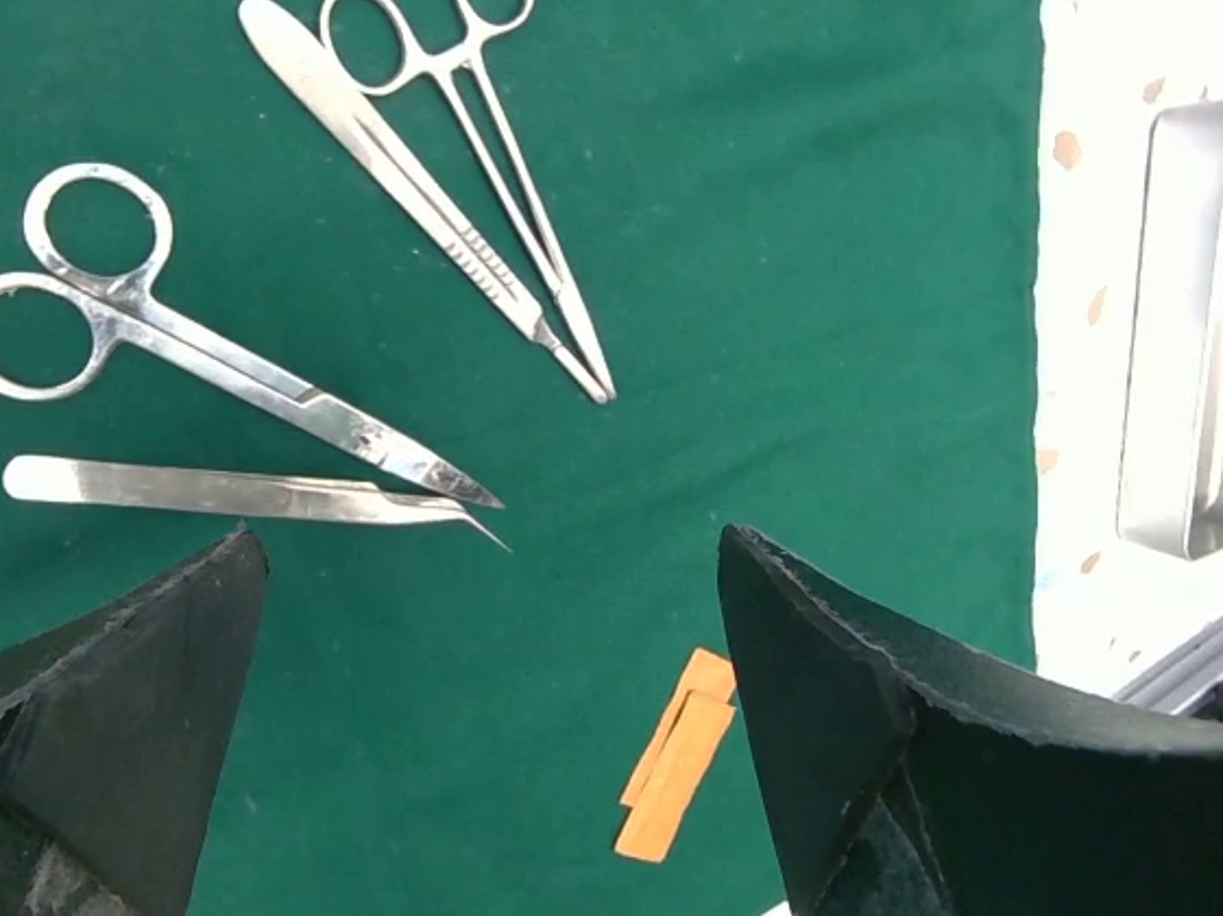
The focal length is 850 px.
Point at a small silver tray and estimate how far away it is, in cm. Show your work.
Pixel: (1171, 437)
Edge pixels: (1169, 110), (1169, 552)
Span in the image = 552 − 110 = 442 px
Real span ≈ 19.5 cm
Depth = focal length × real span ÷ span in the image = 850 × 19.5 ÷ 442 = 37.5 cm
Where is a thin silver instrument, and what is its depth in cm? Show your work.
Pixel: (280, 38)
Edge pixels: (243, 0), (543, 317)
Span in the image = √((543 − 243)² + (317 − 0)²) = 436 px
Real span ≈ 10.5 cm
Depth = focal length × real span ÷ span in the image = 850 × 10.5 ÷ 436 = 20.5 cm
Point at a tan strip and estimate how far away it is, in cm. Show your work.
Pixel: (687, 753)
Edge pixels: (637, 857), (714, 698)
Span in the image = √((714 − 637)² + (857 − 698)²) = 177 px
Real span ≈ 5.9 cm
Depth = focal length × real span ÷ span in the image = 850 × 5.9 ÷ 177 = 28.3 cm
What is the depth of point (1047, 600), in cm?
38.0
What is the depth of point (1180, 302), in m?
0.358
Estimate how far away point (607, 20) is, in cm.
22.9
